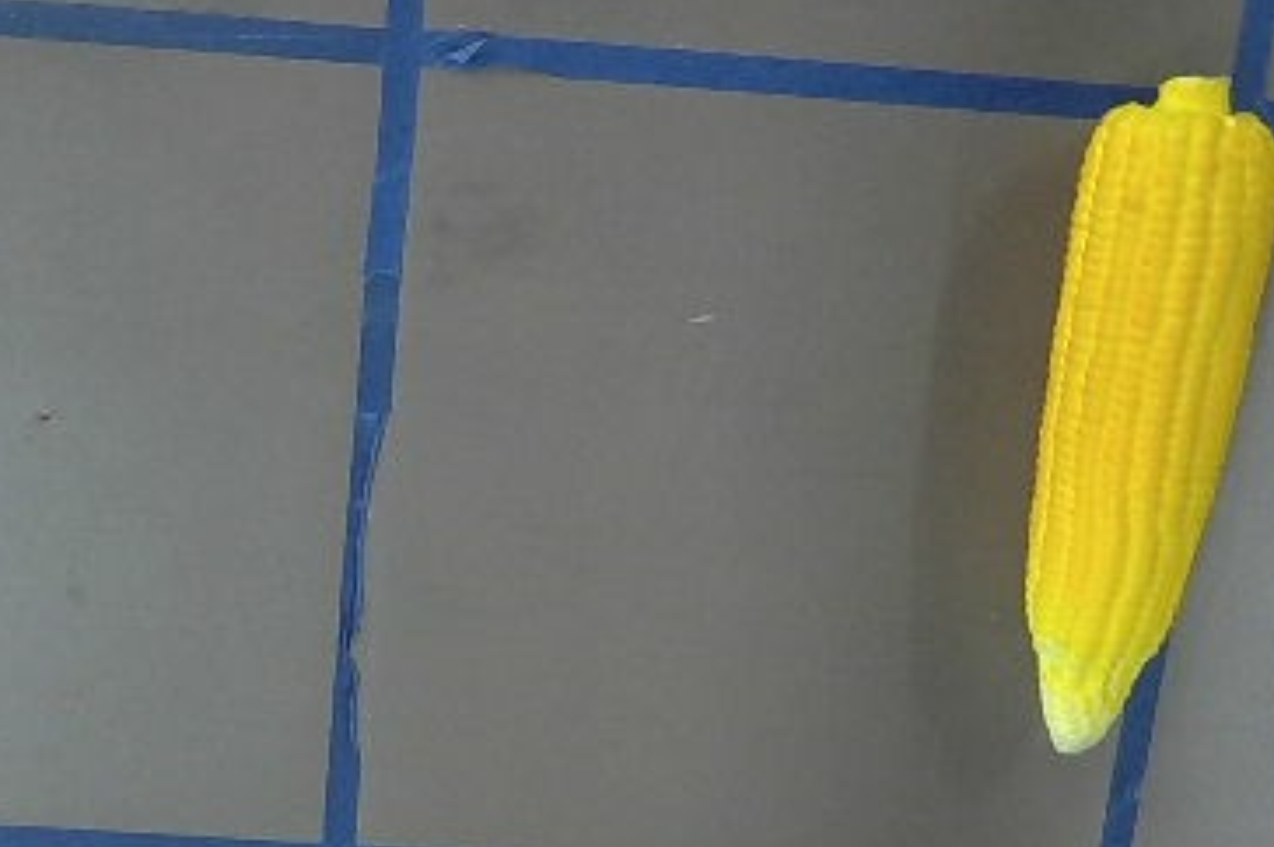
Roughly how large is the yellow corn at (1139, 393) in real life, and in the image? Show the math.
Actual size ≈ 18.8 cm
Edges: (1068, 752), (1203, 79)
Apparent size = √((1203 - 1068)² + (752 - 79)²) = 686 px
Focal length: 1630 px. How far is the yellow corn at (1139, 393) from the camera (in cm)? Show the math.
Distance = focal length × actual size / apparent size = 1630 × 18.8 / 686 = 44.7 cm
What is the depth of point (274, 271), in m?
0.46
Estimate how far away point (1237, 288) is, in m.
0.42
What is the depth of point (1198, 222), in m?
0.41
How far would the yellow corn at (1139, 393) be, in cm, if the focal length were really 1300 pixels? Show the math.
Distance = focal length × actual size / apparent size = 1300 × 18.8 / 686 = 35.6 cm
